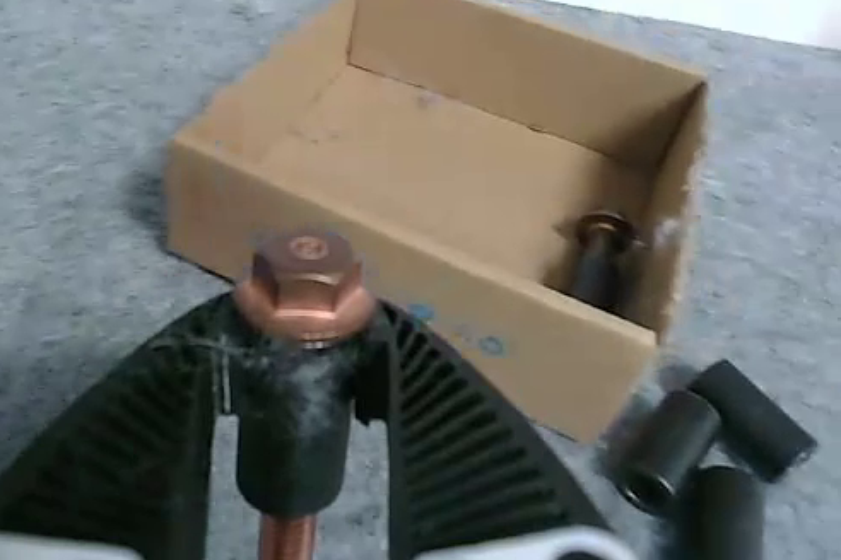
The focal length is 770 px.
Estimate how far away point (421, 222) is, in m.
0.293
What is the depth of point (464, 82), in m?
0.351
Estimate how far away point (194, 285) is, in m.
0.262
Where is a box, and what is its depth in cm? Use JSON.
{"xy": [429, 123], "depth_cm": 34.3}
